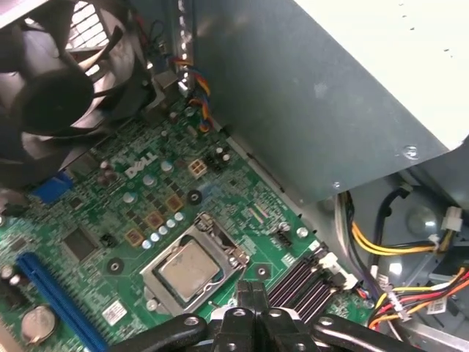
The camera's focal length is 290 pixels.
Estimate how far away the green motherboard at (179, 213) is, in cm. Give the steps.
Real size ≈ 15.9 cm
Edge pixels: (80, 308), (240, 156)
Size in the image = √((240 − 80)² + (308 − 156)²) = 221 px
Distance from the camera = focal length × real size ÷ size in the image = 290 × 15.9 ÷ 221 = 20.9 cm
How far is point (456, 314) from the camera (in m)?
0.229
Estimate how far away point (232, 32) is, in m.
0.143
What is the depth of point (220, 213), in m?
0.222
